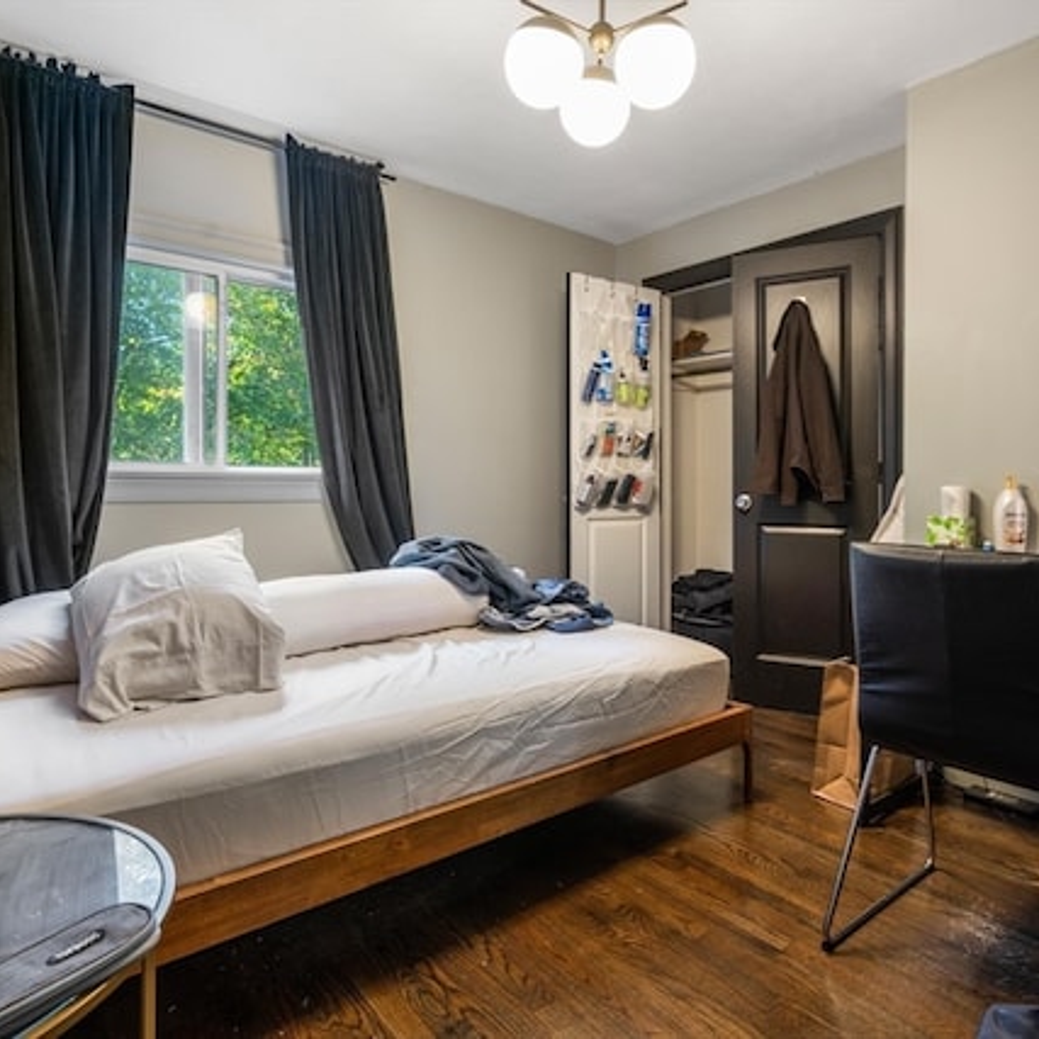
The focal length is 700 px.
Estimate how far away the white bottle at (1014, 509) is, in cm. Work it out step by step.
Opposite edges: (1013, 475), (1008, 551)
True span ≈ 24.7 cm
Apparent span = √((1013 − 1008)² + (551 − 475)²) = 76 px
Distance = focal length × true span / apparent span = 700 × 24.7 / 76 = 227.5 cm
